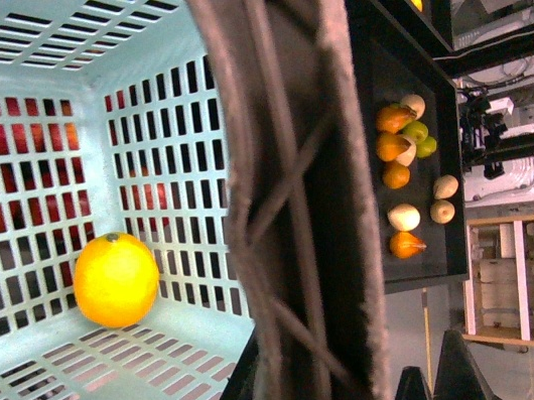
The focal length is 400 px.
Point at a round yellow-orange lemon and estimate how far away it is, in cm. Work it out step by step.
Position in the image: (115, 279)
Endpoints: (116, 232), (116, 327)
Apparent size = 327 - 232 = 95 px
Real size ≈ 7.4 cm
Depth = focal length × real size / apparent size = 400 × 7.4 / 95 = 31.2 cm
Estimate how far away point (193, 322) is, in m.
0.324
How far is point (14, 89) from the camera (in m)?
0.278
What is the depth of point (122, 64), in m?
0.289
